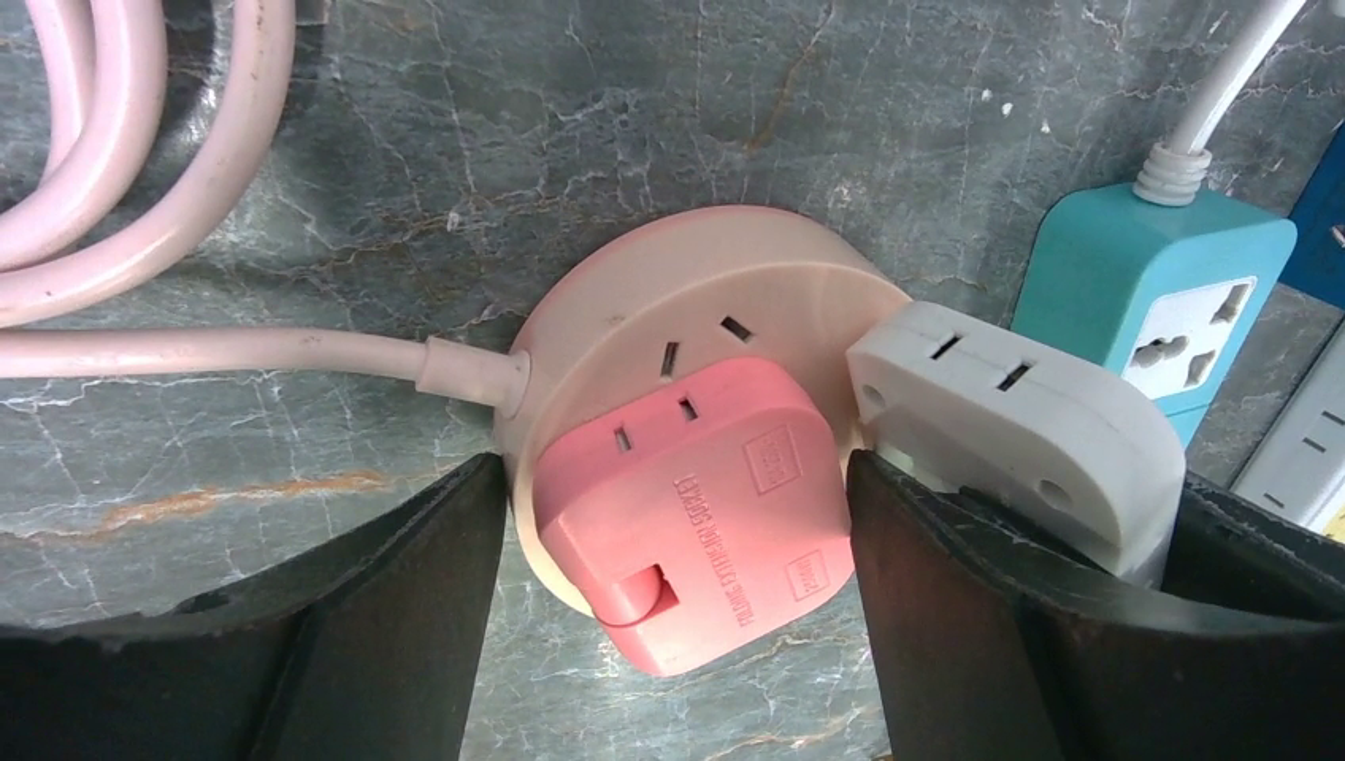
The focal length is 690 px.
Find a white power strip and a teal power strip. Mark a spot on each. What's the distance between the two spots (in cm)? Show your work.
White power strip: at (1291, 479), depth ≈ 26.5 cm
Teal power strip: at (1150, 276), depth ≈ 15.2 cm
Difference across the image ≈ 14.7 cm
Depth difference = 26.5 - 15.2 = 11.3 cm
Straight-line distance = √(difference across the image² + depth difference²) = √(14.7² + 11.3²) = 18.5 cm
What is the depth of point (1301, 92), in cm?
17.8
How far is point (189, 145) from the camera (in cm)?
10.8
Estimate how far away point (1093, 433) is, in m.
0.095
